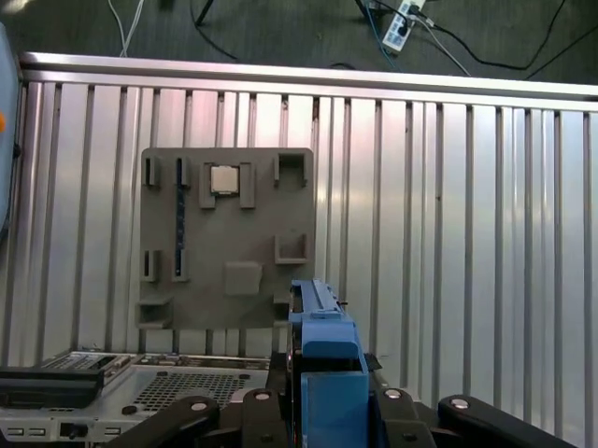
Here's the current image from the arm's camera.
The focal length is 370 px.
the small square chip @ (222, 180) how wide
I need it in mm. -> 32 mm
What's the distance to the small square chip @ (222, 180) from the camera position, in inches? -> 17.3 in
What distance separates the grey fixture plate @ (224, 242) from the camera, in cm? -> 44.3 cm
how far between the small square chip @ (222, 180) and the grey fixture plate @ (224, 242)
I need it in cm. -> 7.3 cm
